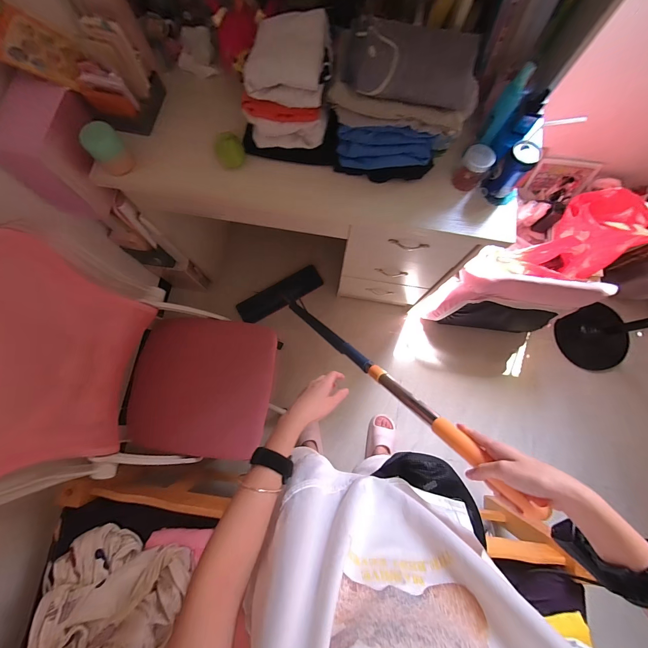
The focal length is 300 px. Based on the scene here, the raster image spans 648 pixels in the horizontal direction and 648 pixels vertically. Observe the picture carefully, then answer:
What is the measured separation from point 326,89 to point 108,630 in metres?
1.279

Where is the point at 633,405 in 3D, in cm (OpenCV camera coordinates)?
(139.7, 37.0, 135.6)

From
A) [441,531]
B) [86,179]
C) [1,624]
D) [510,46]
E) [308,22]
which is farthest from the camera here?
[1,624]

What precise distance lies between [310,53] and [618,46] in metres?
1.159

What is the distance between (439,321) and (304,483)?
1.083 m

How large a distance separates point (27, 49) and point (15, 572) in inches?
52.34

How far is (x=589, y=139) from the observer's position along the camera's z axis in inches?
47.26

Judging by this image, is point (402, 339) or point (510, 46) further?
point (402, 339)

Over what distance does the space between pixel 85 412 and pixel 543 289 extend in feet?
4.625

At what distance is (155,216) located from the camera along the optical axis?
3.066 feet

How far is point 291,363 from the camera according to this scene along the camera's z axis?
1533mm

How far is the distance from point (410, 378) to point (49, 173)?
137.3 cm

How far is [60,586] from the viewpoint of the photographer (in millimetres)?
761

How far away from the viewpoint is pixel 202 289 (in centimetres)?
145.2

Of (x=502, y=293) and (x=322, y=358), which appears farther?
(x=322, y=358)

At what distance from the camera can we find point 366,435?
4.325 feet

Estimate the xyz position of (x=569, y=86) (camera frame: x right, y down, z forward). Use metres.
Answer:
(0.928, -0.897, 1.136)

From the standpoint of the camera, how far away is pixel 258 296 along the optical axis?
145.9 centimetres

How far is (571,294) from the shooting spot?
1015 mm

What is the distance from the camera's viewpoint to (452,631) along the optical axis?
0.750ft

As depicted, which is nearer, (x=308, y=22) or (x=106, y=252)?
(x=308, y=22)

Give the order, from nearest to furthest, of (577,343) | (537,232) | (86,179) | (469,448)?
(469,448)
(86,179)
(537,232)
(577,343)

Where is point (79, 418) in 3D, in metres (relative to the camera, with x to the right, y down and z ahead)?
(-0.626, 0.241, 0.770)
